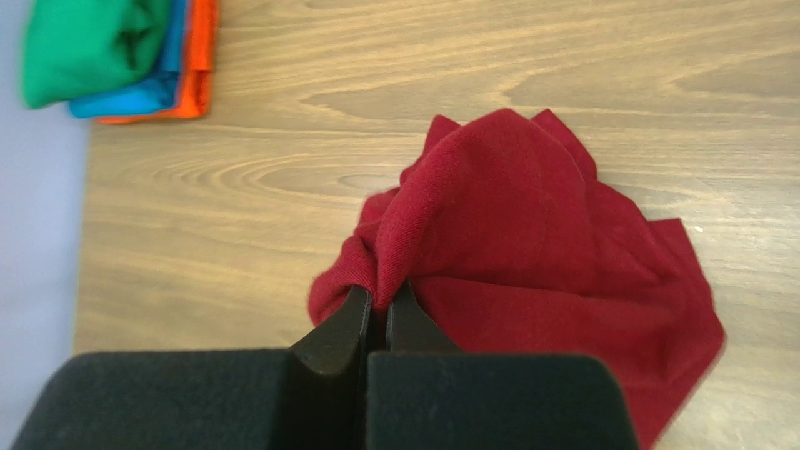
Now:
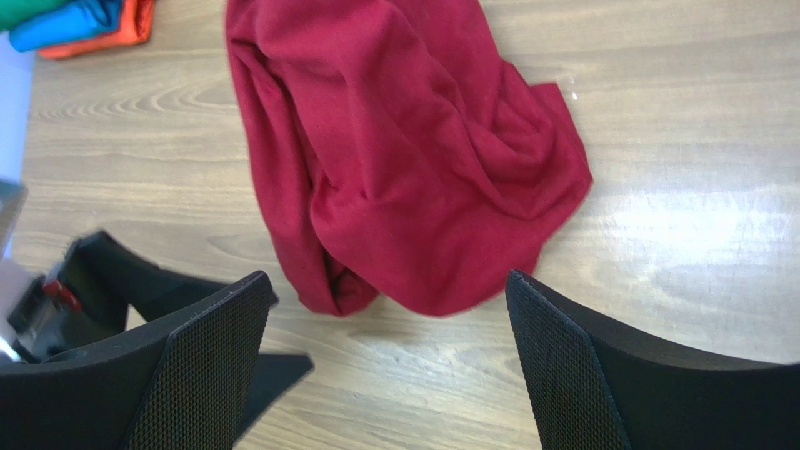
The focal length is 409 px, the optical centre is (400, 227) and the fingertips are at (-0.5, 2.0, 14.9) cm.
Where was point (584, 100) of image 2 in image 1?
[710, 233]
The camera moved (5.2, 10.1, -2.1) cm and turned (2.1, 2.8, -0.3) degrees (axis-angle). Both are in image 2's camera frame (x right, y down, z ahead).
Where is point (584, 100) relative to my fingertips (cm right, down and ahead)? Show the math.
Same point in image 1: (710, 233)
Lens distortion: small
Without the rotation = (710, 233) rotated by (-2.1, -2.8, 0.3) degrees = (680, 249)
Disparity in y = 249 − 100 = 149 px
Pixels from centre = 249 − 227 = 22 px
Depth = (focal length × move down − pixels from centre × move ahead) ÷ disparity = (409 × 10.1 − 22 × (-2.1)) ÷ 149 = (4130.9 − (-46.2)) ÷ 149 = 4177.1 ÷ 149 = 28.0 cm
Right of the camera = (x − centre x) × depth ÷ focal length = (584 − 400) × 28.0 ÷ 409 = 12.6 cm
Down from the camera = (y − centre y) × depth ÷ focal length = (100 − 227) × 28.0 ÷ 409 = -8.7 cm
From the fingertips = (right, down, depth) − fingertips = (12.6, -8.7, 28.0) − (-0.5, 2.0, 14.9) = (13.1, -10.7, 13.1) cm
Between the fingers? no
